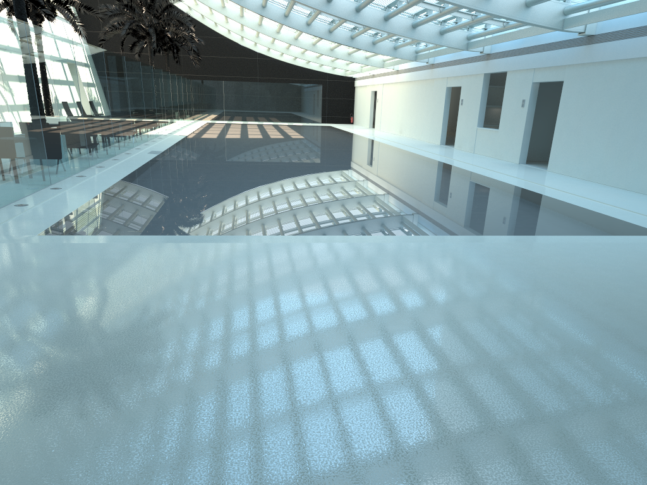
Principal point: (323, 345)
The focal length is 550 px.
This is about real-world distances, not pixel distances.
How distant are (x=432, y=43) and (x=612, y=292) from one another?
52.7ft

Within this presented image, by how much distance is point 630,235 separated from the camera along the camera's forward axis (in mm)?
7931

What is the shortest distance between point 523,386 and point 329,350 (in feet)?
4.24

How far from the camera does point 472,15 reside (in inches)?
606

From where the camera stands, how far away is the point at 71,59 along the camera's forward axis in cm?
1164

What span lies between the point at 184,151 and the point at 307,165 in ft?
16.9

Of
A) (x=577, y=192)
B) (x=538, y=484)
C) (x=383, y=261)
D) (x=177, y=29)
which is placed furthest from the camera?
(x=177, y=29)

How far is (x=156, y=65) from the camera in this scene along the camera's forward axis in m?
39.0

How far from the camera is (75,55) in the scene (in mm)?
11908

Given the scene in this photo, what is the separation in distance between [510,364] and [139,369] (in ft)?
8.02

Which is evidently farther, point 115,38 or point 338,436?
point 115,38

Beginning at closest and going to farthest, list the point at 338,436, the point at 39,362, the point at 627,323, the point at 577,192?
the point at 338,436
the point at 39,362
the point at 627,323
the point at 577,192

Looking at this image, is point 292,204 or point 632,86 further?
point 632,86

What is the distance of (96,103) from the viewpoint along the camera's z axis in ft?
44.3

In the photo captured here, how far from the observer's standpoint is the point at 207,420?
9.73 ft

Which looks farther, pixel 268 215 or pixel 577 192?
pixel 577 192

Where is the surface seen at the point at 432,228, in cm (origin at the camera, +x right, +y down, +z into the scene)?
(157, -167, 791)

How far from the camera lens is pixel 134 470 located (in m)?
2.55

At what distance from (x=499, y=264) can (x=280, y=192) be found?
5.70 m

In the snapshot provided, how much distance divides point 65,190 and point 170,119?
19.4 metres

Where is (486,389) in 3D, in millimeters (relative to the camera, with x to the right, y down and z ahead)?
(1005, 273, 3389)

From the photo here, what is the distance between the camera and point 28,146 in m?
9.20

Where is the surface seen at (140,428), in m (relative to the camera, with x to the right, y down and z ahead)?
(-0.95, 0.44, 2.87)
